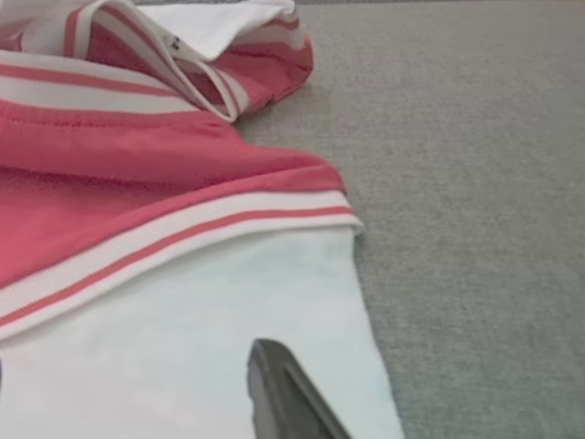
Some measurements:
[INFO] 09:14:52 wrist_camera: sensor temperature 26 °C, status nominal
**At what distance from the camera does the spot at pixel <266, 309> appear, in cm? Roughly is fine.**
16 cm

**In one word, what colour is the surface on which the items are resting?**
Grey

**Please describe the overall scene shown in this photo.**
Red and white fabric, apparently clothing, lies partly folded on a plain grey surface. The red fabric has white edging with red stripes, and a smooth white area of cloth extends below it. A dark gripper finger is visible at the bottom edge of the view.

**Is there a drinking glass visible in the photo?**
No, there is no drinking glass visible in the photo.

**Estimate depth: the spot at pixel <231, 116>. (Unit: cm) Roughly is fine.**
23 cm

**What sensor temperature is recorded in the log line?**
The recorded sensor temperature is 26 °C.

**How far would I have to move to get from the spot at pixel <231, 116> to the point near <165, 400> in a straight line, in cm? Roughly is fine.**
12 cm

